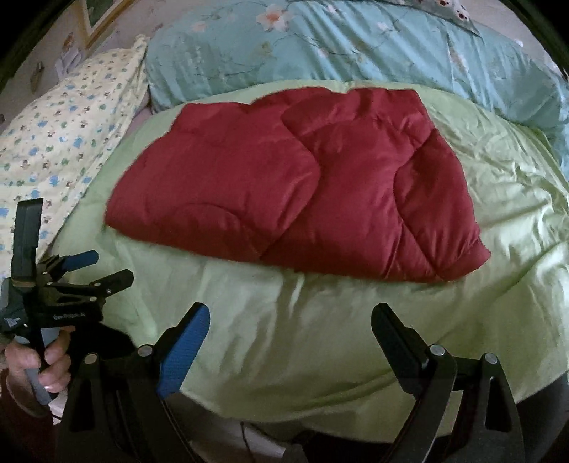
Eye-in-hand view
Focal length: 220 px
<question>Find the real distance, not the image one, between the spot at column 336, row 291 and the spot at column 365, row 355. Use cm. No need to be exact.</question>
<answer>6 cm.</answer>
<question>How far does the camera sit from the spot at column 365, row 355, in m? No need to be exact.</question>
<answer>0.15 m.</answer>
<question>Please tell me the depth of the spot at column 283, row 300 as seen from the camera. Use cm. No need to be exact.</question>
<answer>21 cm.</answer>
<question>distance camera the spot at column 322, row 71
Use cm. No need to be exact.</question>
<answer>47 cm.</answer>
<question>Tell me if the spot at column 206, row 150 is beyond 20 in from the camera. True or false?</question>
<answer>False.</answer>
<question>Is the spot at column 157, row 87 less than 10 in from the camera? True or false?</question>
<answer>False.</answer>
